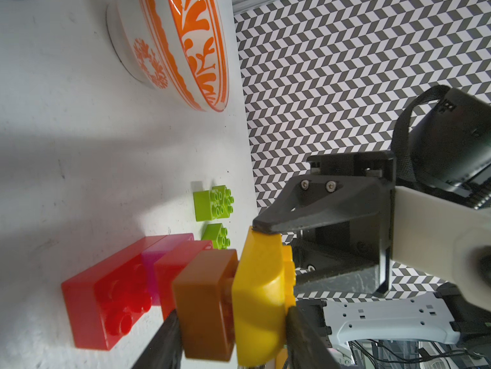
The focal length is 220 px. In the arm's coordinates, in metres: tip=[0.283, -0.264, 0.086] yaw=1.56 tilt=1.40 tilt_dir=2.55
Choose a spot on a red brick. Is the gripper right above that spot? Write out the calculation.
Red brick: at (103, 303)
Spot straight below the gripper: (129, 313)
Offset right in the picture ≈ -0.014 m
Offset up in the picture ≈ 0.004 m
Picture right, in the arm's axes = (cos(yaw), sin(yaw)) = (cos(1.56), sin(1.56)) = (0.011, 1.000)
Picture up, in the arm's axes = (-sin(yaw), cos(yaw)) = (-1.000, 0.011)
Move = offset right * picture right + offset up * picture up = -0.014 * (0.011, 1.000) + 0.004 * (-1.000, 0.011) = (-0.004, -0.014) m
Goal = tip + move = (0.283, -0.264) + (-0.004, -0.014) = (0.279, -0.278) m
Length of the move = sqrt((-0.004)^2 + (-0.014)^2) = 0.015 m
Lined up (within 0.02 m)? 0.015 < 0.02, so yes
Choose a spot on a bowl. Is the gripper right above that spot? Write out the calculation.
Bowl: at (129, 32)
Spot straight below the gripper: (129, 313)
Offset right in the picture ≈ -0.054 m
Offset up in the picture ≈ 0.132 m
Picture right, in the arm's axes = (cos(yaw), sin(yaw)) = (cos(1.56), sin(1.56)) = (0.011, 1.000)
Picture up, in the arm's axes = (-sin(yaw), cos(yaw)) = (-1.000, 0.011)
Move = offset right * picture right + offset up * picture up = -0.054 * (0.011, 1.000) + 0.132 * (-1.000, 0.011) = (-0.133, -0.053) m
Goal = tip + move = (0.283, -0.264) + (-0.133, -0.053) = (0.150, -0.317) m
Length of the move = sqrt((-0.133)^2 + (-0.053)^2) = 0.143 m
Lined up (within 0.02 m)? 0.143 >= 0.02, so no
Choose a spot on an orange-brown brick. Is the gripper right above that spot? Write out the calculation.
Orange-brown brick: at (205, 310)
Spot straight below the gripper: (129, 313)
Offset right in the picture ≈ -0.022 m (as if seen from straight overhead; perspective puts the point's pixel right of the landing spot)
Offset up in the picture ≈ 0.001 m
Picture right, in the arm's axes = (cos(yaw), sin(yaw)) = (cos(1.56), sin(1.56)) = (0.011, 1.000)
Picture up, in the arm's axes = (-sin(yaw), cos(yaw)) = (-1.000, 0.011)
Move = offset right * picture right + offset up * picture up = -0.022 * (0.011, 1.000) + 0.001 * (-1.000, 0.011) = (-0.001, -0.022) m
Goal = tip + move = (0.283, -0.264) + (-0.001, -0.022) = (0.282, -0.286) m
Length of the move = sqrt((-0.001)^2 + (-0.022)^2) = 0.022 m
Lined up (within 0.02 m)? 0.022 >= 0.02, so no
